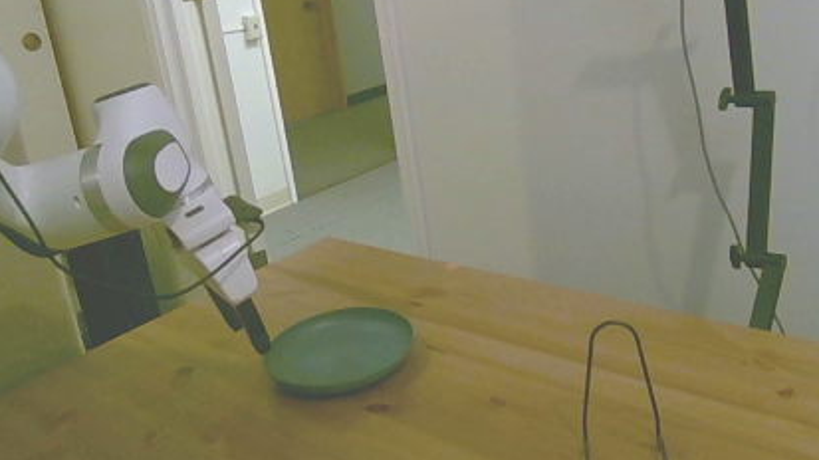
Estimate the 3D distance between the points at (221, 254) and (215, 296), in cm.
16.8
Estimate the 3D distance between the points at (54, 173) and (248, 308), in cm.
26.8
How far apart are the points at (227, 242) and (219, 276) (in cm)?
3.8
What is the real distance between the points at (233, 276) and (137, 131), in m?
0.188
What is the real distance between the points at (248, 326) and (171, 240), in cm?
14.1
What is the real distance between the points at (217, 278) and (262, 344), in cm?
13.9
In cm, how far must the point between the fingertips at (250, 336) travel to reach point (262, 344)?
4.8
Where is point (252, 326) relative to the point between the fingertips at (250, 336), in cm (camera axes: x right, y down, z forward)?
1.7, -2.6, -5.8
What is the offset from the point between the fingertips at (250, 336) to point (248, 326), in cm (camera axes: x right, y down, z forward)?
1.3, -2.7, -6.2
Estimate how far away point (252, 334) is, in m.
0.930
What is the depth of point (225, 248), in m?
0.853
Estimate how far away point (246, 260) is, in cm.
86.4
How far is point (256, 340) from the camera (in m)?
0.936
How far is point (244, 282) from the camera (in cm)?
86.3
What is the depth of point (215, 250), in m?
0.849
